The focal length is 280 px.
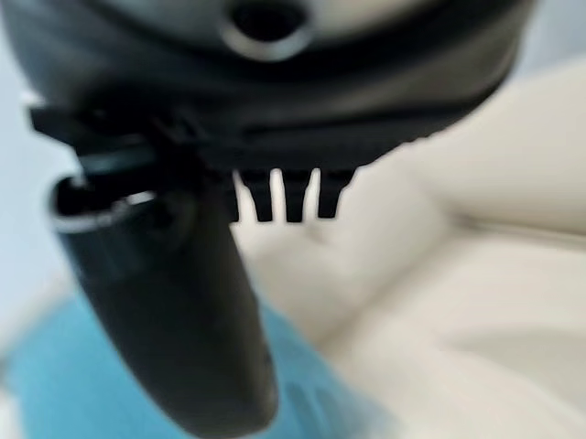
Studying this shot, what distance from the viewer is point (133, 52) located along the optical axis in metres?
0.043

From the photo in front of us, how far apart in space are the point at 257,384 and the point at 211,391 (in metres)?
0.014

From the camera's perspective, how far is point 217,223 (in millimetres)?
67

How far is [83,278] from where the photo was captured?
60 millimetres

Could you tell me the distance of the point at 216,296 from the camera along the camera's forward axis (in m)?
0.070

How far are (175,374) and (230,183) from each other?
0.057 metres

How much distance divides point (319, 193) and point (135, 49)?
0.075 meters

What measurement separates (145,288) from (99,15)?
5.0cm

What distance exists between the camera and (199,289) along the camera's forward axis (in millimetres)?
66

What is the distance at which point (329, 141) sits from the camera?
0.061m

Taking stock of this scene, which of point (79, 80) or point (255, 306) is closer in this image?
point (79, 80)

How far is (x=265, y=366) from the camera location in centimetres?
9.1

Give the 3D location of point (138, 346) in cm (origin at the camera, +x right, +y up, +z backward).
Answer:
(-3.9, -3.0, -7.1)

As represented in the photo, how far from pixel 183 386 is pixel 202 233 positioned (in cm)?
4.8

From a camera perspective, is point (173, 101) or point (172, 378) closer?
point (173, 101)

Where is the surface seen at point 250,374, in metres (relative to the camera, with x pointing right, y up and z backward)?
(-0.013, -0.045, -0.085)

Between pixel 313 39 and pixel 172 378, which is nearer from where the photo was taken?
pixel 313 39

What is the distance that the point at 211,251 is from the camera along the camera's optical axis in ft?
0.218

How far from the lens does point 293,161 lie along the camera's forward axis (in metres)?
0.066

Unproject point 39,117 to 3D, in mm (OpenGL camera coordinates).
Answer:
(-48, 21, -52)

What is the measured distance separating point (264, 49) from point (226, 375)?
0.081 m
